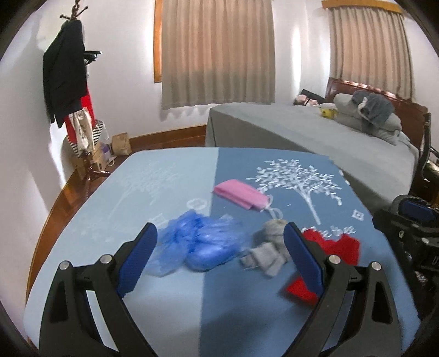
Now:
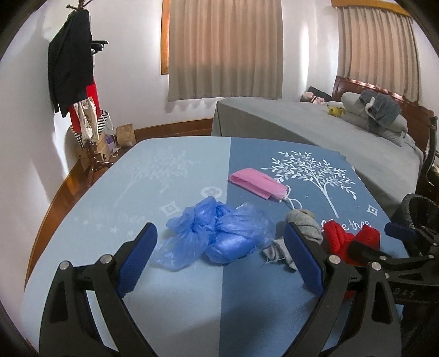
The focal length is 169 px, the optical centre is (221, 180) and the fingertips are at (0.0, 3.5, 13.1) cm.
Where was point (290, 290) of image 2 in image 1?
[269, 295]
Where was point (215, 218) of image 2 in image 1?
[194, 230]
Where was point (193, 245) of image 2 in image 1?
[176, 254]
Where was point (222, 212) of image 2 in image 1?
[202, 224]
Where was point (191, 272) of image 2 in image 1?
[175, 277]
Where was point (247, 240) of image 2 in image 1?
[223, 249]
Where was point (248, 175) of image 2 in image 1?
[231, 186]
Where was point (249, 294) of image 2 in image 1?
[230, 298]
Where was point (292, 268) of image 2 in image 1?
[268, 275]
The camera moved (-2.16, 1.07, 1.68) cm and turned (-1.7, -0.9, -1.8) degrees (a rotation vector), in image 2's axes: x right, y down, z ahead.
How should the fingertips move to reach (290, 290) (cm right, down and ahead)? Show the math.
Match in image 1: (269, 295)
Lens distortion: too large to triangulate
Depth: about 12.9 cm
Right of the camera: about 6.7 cm
Down from the camera: about 10.7 cm
From the fingertips = (right, down, depth) - fingertips = (6.7, 10.7, 12.9) - (0.0, 3.5, 13.1) = (6.7, 7.2, -0.2) cm
If I closed now, would that point be between the fingertips? no
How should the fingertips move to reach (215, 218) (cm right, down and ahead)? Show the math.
Match in image 1: (194, 230)
Lens distortion: small
Without the rotation = (194, 230) rotated by (1.7, 0.9, 1.8) degrees = (195, 224)
Parallax in x = 195 - 215 = -20 px
Pixels from centre = 195 - 221 = -26 px
Depth = (focal length * move right - pixels from centre * move ahead) / parallax = (169 * (-2.16) - (-26) * 1.68) / (-20) = (-365.04 - (-43.68)) / (-20) = -321.36 / (-20) = 16.1 cm
Right of the camera = (x - centre x) * depth / focal length = (215 - 221) * 16.1 / 169 = -0.6 cm
Down from the camera = (y - centre y) * depth / focal length = (218 - 180) * 16.1 / 169 = 3.6 cm
From the fingertips = (right, down, depth) - fingertips = (-0.6, 3.6, 16.1) - (0.0, 3.5, 13.1) = (-0.6, 0.1, 3.0) cm
If I closed now, would that point be between the fingertips? no
